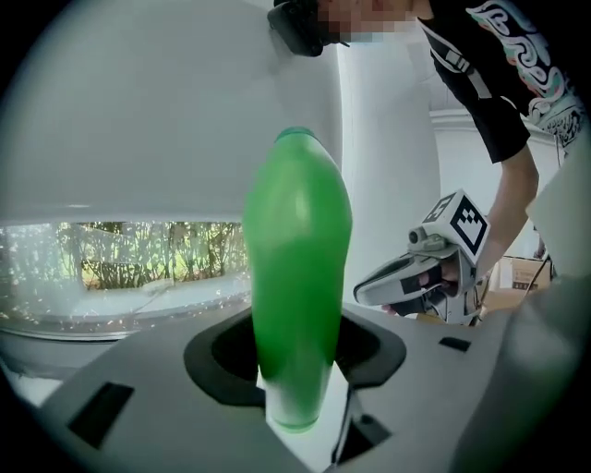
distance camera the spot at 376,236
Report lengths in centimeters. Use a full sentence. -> Looking through the camera, the spot at 376,236 is about 34.0 cm away.
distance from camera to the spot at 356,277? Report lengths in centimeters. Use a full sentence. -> Relative to the camera, the spot at 356,277 sits at a depth of 37.8 cm.
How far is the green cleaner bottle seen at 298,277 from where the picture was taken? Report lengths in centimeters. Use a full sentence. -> From the lens, the green cleaner bottle seen at 298,277 is about 6.7 cm away.
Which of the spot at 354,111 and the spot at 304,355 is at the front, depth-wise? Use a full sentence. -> Out of the spot at 354,111 and the spot at 304,355, closest to the camera is the spot at 304,355.
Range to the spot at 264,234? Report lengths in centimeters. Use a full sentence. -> The picture puts the spot at 264,234 at a depth of 6.9 cm.
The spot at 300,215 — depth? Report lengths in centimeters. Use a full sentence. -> In camera coordinates, the spot at 300,215 has a depth of 6.6 cm.
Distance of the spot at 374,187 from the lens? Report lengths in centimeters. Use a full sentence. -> The spot at 374,187 sits 33.0 cm from the camera.
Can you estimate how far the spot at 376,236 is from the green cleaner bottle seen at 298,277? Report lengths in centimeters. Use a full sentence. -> Taking depth into account, the green cleaner bottle seen at 298,277 and the spot at 376,236 are 34.7 cm apart.
